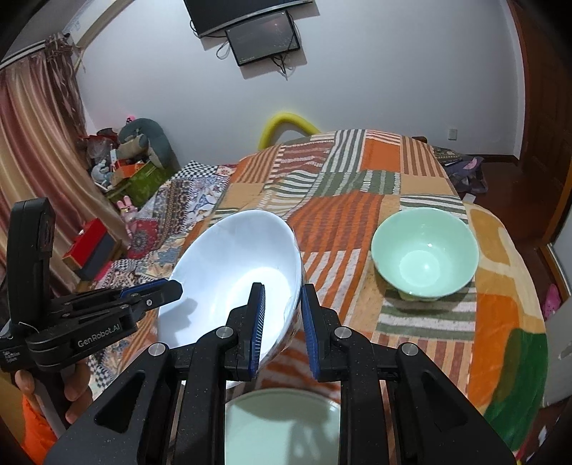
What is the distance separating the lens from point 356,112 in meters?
1.232

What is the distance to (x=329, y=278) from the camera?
0.281 meters

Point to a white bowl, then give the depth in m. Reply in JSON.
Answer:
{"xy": [229, 272], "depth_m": 0.200}

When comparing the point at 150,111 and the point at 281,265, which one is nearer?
the point at 281,265

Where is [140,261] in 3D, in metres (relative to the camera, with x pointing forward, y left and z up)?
(0.712, 0.524, -0.089)

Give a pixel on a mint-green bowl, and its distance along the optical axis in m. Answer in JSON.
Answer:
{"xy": [424, 254], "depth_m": 0.265}

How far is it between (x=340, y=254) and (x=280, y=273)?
6.36 inches

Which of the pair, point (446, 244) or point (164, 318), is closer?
point (164, 318)

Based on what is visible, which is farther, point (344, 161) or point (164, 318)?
point (344, 161)

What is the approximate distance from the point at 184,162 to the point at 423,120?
6.171 ft

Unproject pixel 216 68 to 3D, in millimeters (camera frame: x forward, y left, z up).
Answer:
(1097, 421, 1112)

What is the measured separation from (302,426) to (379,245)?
238 millimetres

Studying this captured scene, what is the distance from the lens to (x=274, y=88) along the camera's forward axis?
118.8cm

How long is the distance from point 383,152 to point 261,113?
3.439 feet

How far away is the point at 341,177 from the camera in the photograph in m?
0.534

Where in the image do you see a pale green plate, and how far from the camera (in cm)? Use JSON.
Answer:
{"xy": [282, 426], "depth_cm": 17.5}

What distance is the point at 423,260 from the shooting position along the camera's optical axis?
0.857ft

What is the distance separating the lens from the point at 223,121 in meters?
1.376

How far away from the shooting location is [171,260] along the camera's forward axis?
680 mm

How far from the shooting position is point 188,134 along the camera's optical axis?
1.458 m
